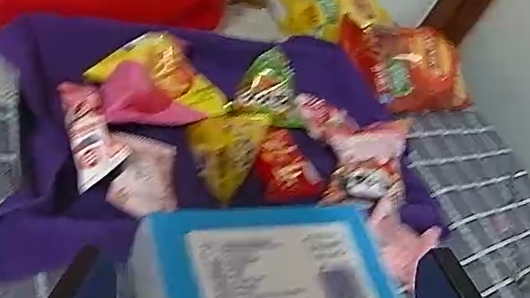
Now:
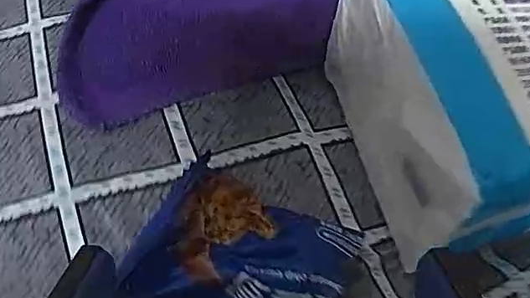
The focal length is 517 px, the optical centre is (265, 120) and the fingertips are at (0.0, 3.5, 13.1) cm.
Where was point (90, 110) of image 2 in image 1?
out of view
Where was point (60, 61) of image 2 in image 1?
out of view
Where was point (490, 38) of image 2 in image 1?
[205, 275]
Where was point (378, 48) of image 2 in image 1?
[149, 269]
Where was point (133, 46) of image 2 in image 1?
[21, 242]
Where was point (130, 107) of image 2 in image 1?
[18, 270]
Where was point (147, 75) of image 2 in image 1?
[28, 256]
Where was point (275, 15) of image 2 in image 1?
[100, 238]
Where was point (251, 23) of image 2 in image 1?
[85, 240]
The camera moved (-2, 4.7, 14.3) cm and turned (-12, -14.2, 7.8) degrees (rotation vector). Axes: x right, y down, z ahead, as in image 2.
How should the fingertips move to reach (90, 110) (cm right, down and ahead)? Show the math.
Match in image 1: out of view, so can't triangulate
Depth by eye ≈ 16.5 cm
Right of the camera ≈ -5.8 cm
Down from the camera ≈ -0.3 cm
Offset = (right, down, depth) − fingertips = (-5.8, -0.3, 16.5) − (0.0, 3.5, 13.1) = (-5.8, -3.8, 3.4) cm
If I closed now, would that point be between the fingertips? no
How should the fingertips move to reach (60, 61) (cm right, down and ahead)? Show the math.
Match in image 1: out of view, so can't triangulate
Depth by eye ≈ 15.7 cm
Right of the camera ≈ -6.6 cm
Down from the camera ≈ -1.9 cm
Offset = (right, down, depth) − fingertips = (-6.6, -1.9, 15.7) − (0.0, 3.5, 13.1) = (-6.6, -5.4, 2.6) cm
If I closed now, would that point be between the fingertips? no
